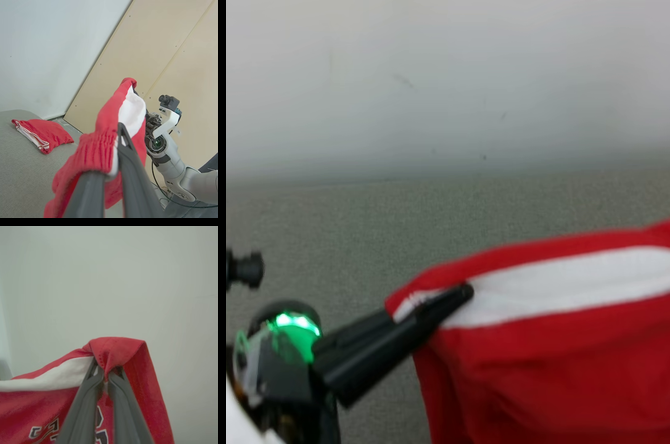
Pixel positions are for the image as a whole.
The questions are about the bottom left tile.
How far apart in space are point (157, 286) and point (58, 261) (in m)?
0.43

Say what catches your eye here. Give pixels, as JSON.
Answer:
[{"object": "garment", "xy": [5, 404]}]

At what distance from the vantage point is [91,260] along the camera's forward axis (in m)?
0.59

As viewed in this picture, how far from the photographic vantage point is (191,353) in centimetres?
54.1

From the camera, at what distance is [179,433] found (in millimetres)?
591

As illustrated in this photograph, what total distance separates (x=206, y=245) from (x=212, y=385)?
0.47 metres

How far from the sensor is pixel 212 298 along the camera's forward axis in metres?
0.48

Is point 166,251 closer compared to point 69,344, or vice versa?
point 166,251

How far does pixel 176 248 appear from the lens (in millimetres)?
489

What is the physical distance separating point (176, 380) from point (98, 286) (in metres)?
0.47

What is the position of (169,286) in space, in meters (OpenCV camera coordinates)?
(0.207, -0.166, 0.508)

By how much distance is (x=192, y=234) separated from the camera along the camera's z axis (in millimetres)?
471

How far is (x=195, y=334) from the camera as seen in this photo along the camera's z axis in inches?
20.62

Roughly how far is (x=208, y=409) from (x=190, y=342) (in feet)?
0.83

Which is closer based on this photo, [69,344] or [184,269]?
[184,269]

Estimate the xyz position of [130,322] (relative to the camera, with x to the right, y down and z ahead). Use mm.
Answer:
(78, -48, 559)

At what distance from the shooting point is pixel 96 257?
1.905 ft
